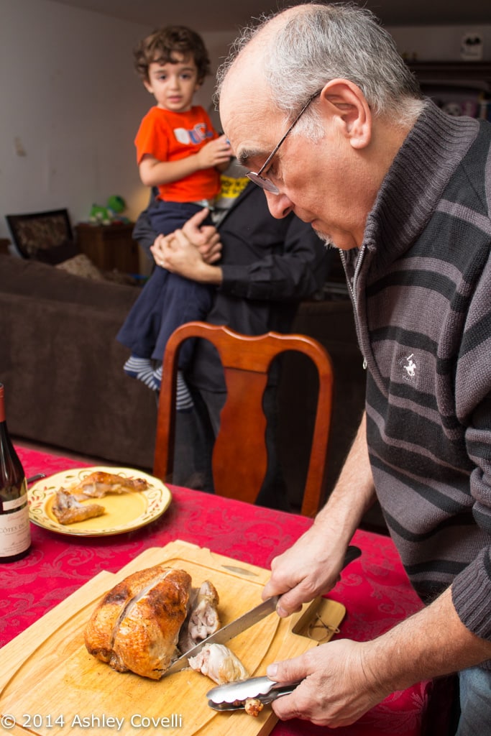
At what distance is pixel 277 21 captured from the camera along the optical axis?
3.15 ft

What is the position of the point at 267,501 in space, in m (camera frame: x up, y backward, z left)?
(-0.41, -2.12, -0.07)

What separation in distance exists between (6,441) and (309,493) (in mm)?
714

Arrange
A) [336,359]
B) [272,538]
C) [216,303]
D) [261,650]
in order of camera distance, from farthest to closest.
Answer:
1. [336,359]
2. [216,303]
3. [272,538]
4. [261,650]

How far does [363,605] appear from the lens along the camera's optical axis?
3.65 ft

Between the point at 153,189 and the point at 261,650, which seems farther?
the point at 153,189

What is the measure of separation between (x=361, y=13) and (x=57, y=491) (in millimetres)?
991

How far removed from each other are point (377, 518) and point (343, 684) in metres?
2.25

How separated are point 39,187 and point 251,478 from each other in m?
6.04

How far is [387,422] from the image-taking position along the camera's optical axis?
1002 millimetres

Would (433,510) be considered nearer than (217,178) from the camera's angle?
Yes

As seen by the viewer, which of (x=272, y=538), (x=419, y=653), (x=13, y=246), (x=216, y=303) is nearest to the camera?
(x=419, y=653)

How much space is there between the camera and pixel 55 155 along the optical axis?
716 cm

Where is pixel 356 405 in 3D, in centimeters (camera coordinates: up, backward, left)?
(-15, -291, -46)

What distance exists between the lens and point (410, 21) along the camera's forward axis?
301 inches

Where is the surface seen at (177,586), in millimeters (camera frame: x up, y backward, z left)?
(-304, -965, 95)

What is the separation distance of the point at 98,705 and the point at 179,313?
1.53 metres

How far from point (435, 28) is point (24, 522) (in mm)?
8302

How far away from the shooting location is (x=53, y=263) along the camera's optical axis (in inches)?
253

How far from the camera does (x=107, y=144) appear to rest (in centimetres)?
790

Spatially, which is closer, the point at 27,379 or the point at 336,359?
the point at 336,359

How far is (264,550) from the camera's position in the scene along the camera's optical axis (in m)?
1.25

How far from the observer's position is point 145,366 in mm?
2418
